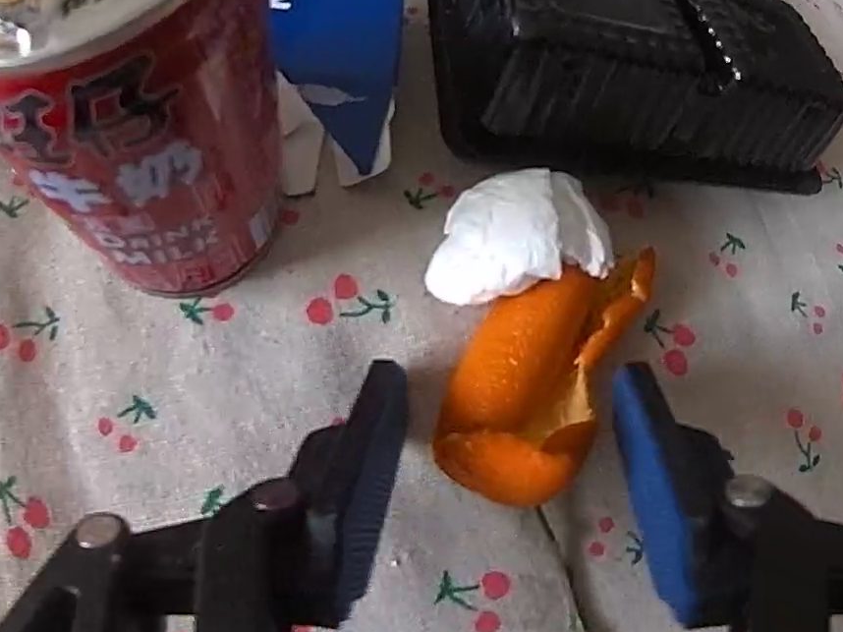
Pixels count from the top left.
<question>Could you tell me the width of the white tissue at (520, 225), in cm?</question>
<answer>2.5 centimeters</answer>
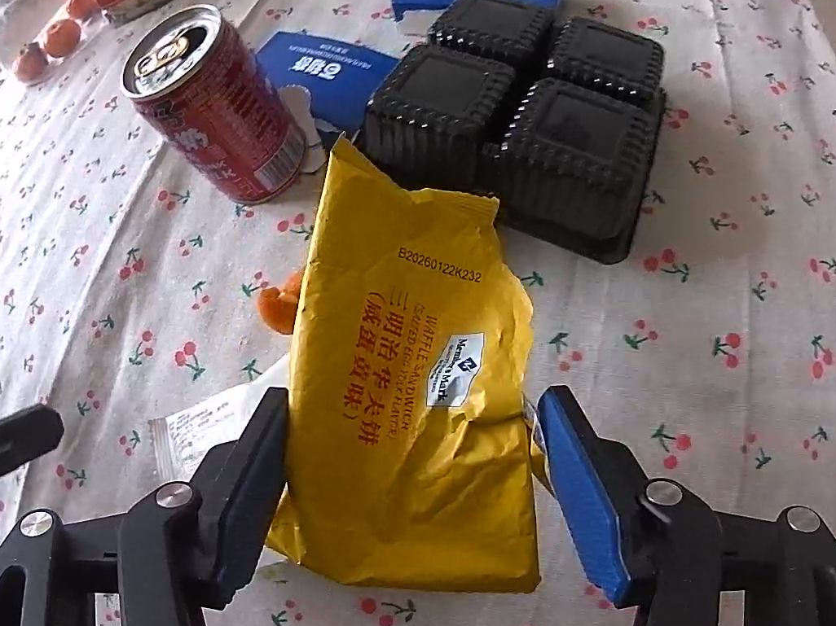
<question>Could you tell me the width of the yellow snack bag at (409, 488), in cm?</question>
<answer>5.6 centimeters</answer>
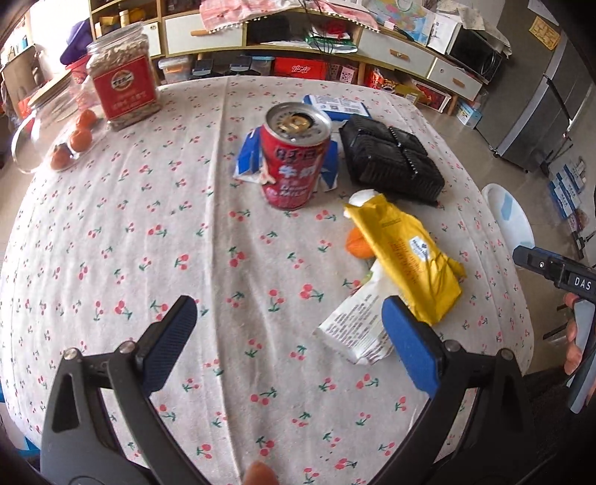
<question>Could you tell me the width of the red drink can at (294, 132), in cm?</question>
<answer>4.5 centimeters</answer>
